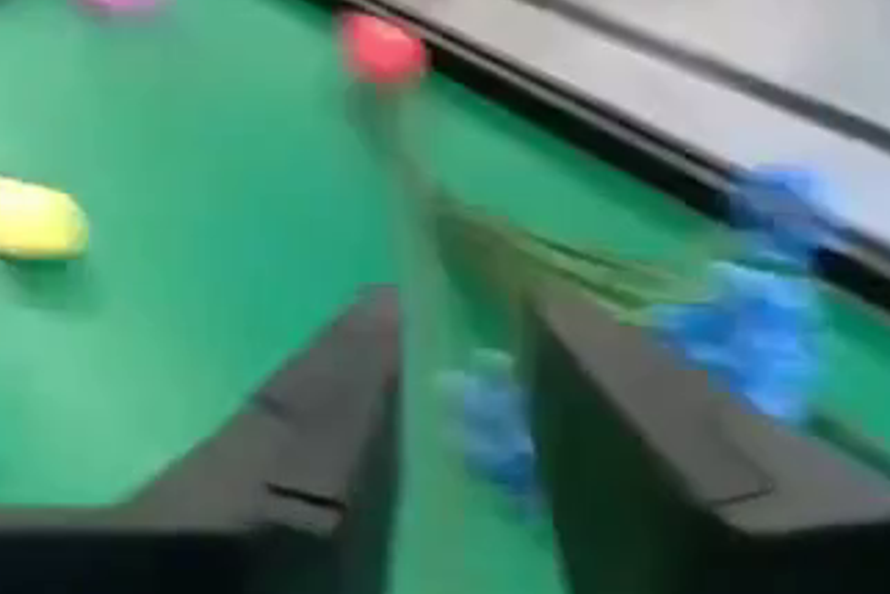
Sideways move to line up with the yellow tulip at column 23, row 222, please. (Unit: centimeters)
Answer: left: 17.6
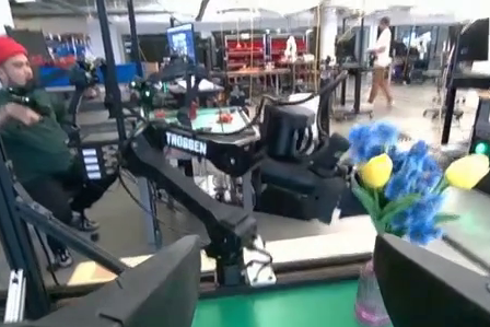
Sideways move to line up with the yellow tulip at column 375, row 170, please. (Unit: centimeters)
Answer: right: 14.6
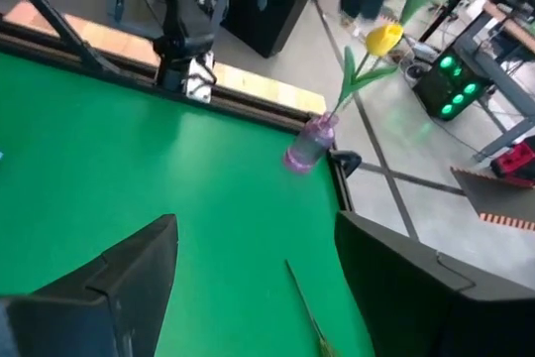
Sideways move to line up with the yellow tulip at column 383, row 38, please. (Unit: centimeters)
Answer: right: 18.7
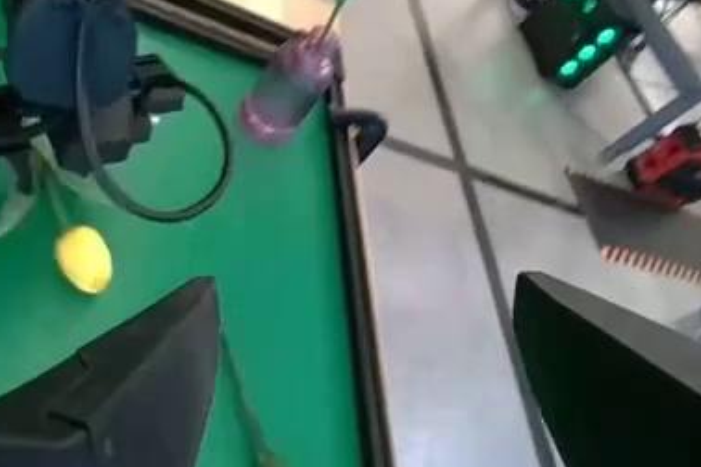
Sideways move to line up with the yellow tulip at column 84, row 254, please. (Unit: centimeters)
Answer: left: 16.6
